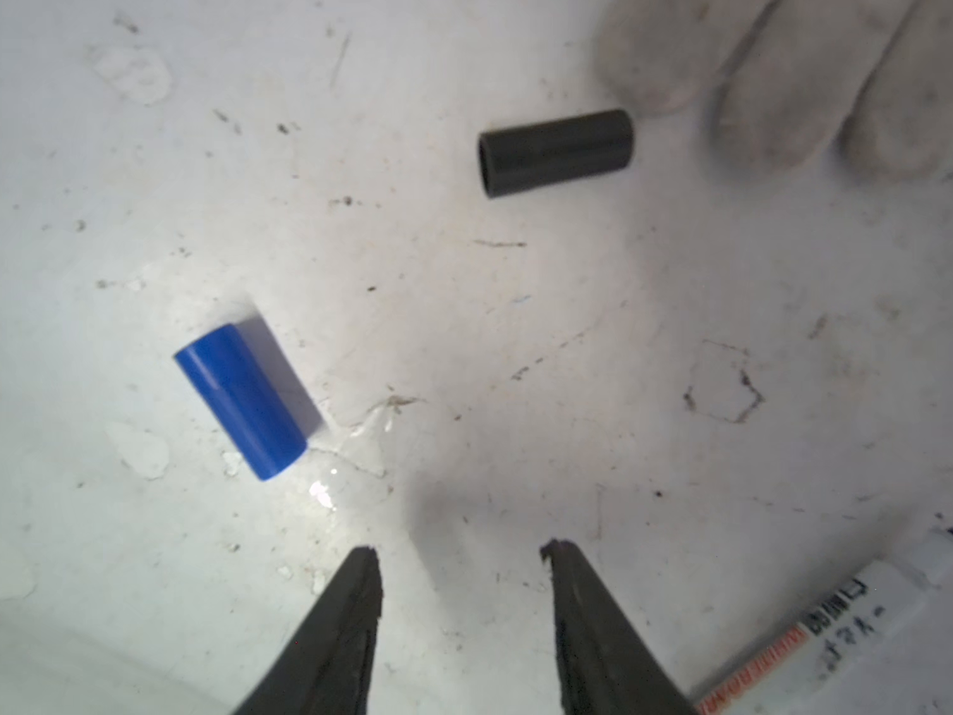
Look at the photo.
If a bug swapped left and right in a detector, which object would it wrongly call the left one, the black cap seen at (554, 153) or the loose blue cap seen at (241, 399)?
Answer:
The black cap.
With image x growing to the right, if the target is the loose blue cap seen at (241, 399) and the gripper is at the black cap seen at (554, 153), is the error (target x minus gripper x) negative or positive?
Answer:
Negative.
